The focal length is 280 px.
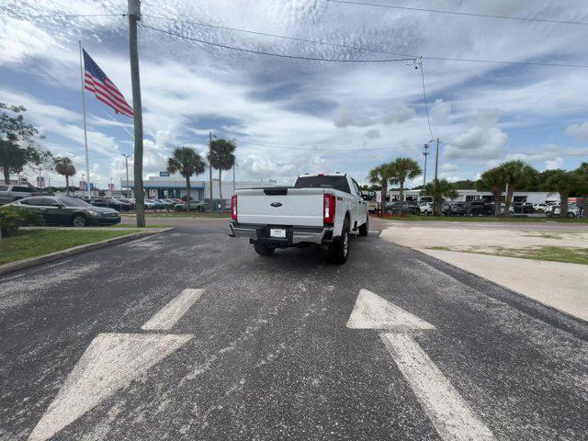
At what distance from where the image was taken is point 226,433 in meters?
1.70

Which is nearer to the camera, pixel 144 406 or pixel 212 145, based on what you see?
pixel 144 406

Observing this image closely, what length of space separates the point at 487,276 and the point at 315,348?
4.40m

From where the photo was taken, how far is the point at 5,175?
1070 inches

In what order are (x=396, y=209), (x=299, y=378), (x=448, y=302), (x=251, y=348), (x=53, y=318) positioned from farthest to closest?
(x=396, y=209) > (x=448, y=302) > (x=53, y=318) > (x=251, y=348) > (x=299, y=378)

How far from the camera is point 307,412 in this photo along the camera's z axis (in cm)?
187

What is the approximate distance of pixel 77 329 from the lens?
10.0 ft

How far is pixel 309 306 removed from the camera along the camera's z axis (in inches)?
147

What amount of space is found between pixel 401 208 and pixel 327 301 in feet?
84.8

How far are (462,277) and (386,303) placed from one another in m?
2.44

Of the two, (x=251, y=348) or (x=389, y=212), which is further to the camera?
(x=389, y=212)

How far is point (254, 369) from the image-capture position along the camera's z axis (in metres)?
2.34

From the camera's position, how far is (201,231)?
40.1 feet

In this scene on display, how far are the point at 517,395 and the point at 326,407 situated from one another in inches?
56.8

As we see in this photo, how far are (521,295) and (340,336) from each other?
3.33 meters

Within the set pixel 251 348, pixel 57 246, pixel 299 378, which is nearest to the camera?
pixel 299 378

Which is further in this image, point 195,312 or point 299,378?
point 195,312

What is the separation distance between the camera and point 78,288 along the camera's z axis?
4.39m

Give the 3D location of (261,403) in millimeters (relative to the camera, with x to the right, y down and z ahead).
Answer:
(-228, 1284, 1945)

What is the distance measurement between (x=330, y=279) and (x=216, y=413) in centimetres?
333

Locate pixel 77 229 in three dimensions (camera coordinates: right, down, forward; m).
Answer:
(-8.31, 0.34, 10.66)

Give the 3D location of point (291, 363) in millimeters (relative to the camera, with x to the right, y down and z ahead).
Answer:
(-20, 1252, 2434)

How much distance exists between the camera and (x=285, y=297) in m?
4.07
